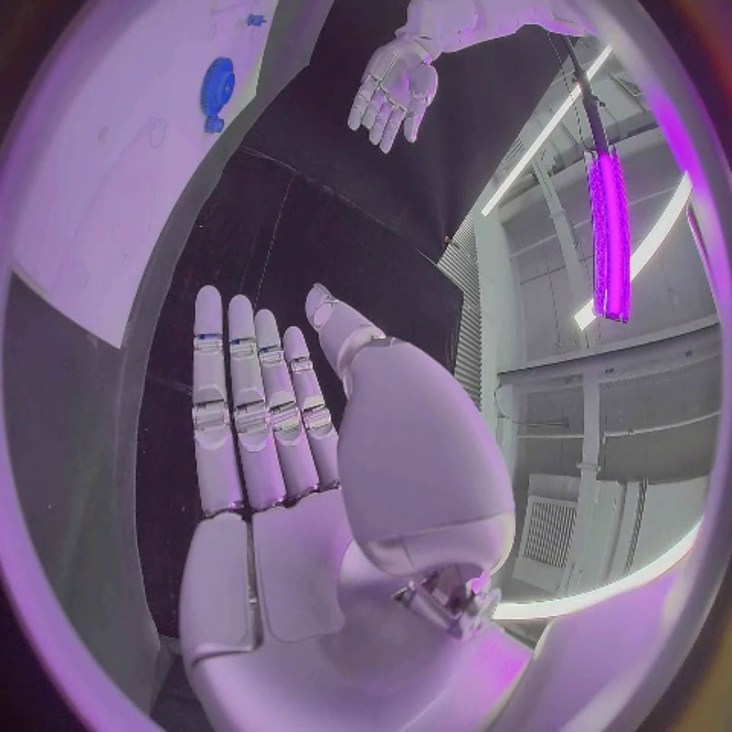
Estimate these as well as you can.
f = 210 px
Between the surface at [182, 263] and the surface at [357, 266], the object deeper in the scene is the surface at [357, 266].
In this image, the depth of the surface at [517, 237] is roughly 207.6 cm.
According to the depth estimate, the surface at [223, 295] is 65.2 cm from the camera.
